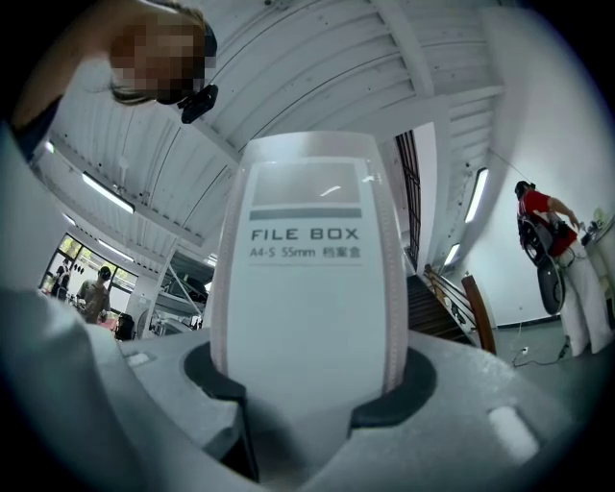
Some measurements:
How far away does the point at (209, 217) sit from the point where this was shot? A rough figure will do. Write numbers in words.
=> Two hundred fifteen centimetres.
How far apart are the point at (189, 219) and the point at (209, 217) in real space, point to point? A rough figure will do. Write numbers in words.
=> Forty-four centimetres.
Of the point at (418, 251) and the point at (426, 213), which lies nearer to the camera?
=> The point at (426, 213).
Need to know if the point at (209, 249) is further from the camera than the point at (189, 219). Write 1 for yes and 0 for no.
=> 1
